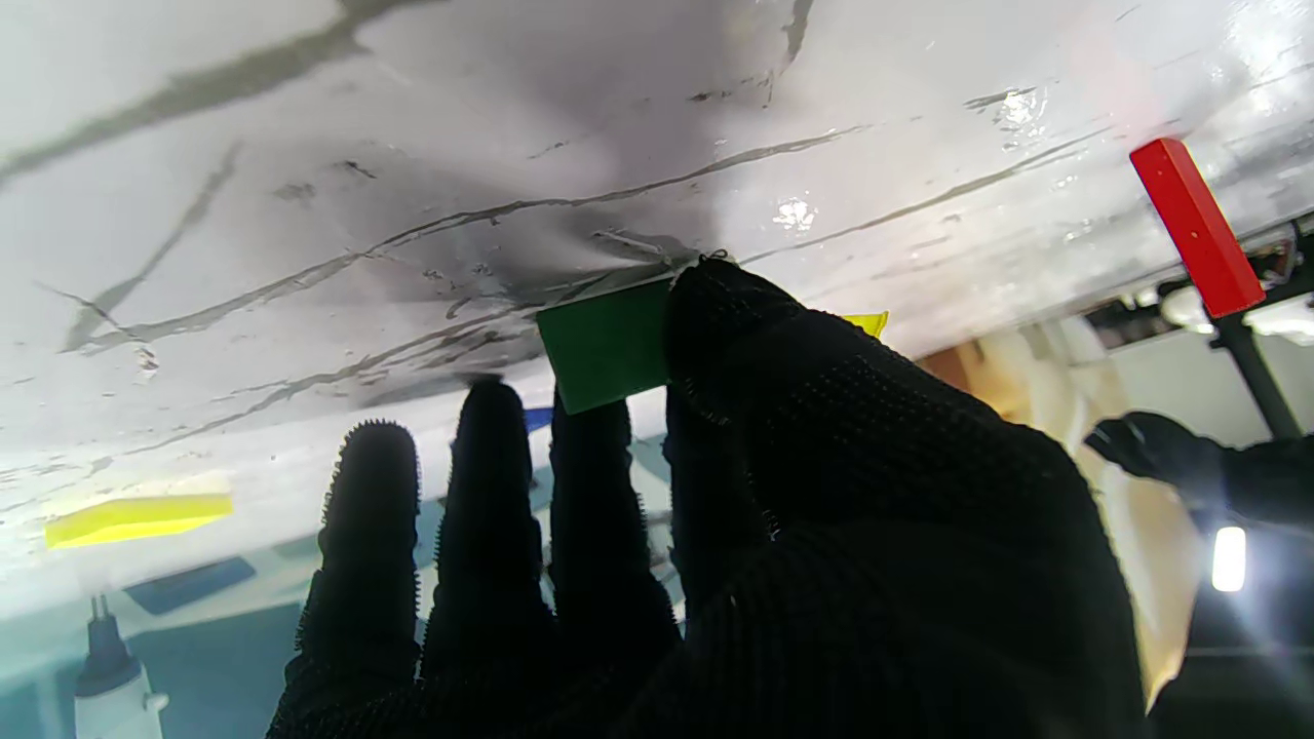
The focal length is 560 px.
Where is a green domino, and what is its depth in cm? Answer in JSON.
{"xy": [606, 344], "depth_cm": 9.2}
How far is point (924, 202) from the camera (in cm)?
12.1
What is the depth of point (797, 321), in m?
0.069
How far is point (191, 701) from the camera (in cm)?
46.1
